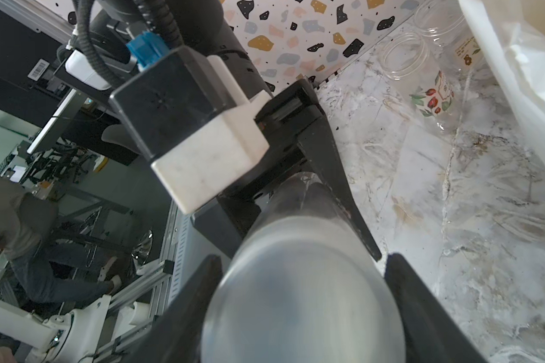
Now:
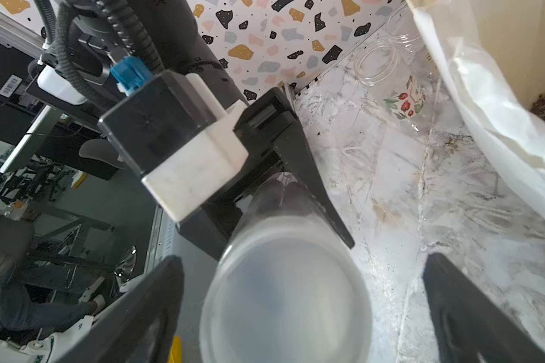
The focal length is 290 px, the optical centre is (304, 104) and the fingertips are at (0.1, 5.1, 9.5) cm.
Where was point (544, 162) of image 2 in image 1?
out of view
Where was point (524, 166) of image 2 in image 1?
out of view
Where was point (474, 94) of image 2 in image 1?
[538, 86]
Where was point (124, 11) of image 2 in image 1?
out of view
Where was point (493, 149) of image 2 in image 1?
out of view
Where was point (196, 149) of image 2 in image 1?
[212, 134]
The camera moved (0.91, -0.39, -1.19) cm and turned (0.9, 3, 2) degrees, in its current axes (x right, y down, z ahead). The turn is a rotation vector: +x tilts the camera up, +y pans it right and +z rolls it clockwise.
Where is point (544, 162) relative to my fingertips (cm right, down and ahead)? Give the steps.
Same point in image 1: out of view, so can't triangulate
Depth ≈ 10.5 cm
Right of the camera = (x - centre x) × depth / focal length = (544 - 304) × 10.5 / 290 = 8.7 cm
Down from the camera = (y - centre y) × depth / focal length = (162 - 104) × 10.5 / 290 = 2.1 cm
From the fingertips = (right, down, depth) - fingertips = (8.7, 2.1, 10.5) - (0.1, 5.1, 9.5) = (8.6, -3.0, 1.0) cm
Would the fingertips close on that exact spot? no
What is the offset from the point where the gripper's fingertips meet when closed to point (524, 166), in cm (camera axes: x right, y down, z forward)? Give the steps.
Same point in image 1: out of view, so can't triangulate
Depth ≈ 10.9 cm
Right of the camera = (x - centre x) × depth / focal length = (524 - 304) × 10.9 / 290 = 8.3 cm
Down from the camera = (y - centre y) × depth / focal length = (166 - 104) × 10.9 / 290 = 2.3 cm
From the fingertips = (right, down, depth) - fingertips = (8.3, 2.3, 10.9) - (0.1, 5.1, 9.5) = (8.2, -2.8, 1.4) cm
Would the fingertips close on that exact spot? no
